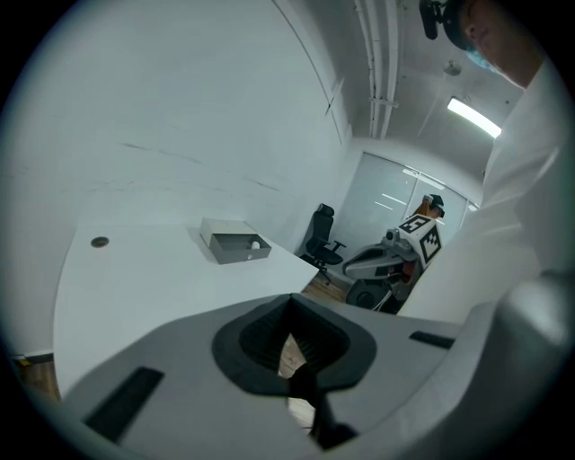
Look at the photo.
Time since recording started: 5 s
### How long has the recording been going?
5 seconds

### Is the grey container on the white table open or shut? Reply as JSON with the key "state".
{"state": "open"}

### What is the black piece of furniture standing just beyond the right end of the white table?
An office chair

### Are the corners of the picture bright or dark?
Dark

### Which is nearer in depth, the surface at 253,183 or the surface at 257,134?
the surface at 257,134

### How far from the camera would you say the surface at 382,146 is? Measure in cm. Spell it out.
one hundred ninety-eight centimetres

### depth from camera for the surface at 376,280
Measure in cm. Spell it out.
twenty-two centimetres

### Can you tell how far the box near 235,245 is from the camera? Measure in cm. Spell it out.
fifty-eight centimetres

